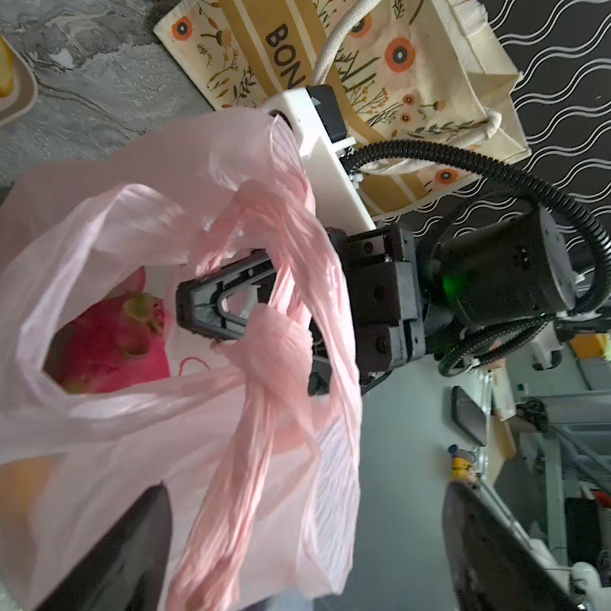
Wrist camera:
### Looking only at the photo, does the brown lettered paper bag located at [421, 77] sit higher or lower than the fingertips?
higher

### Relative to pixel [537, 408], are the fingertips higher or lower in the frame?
lower

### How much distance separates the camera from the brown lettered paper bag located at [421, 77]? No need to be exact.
approx. 394 mm

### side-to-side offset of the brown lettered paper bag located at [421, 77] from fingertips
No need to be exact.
116 mm right

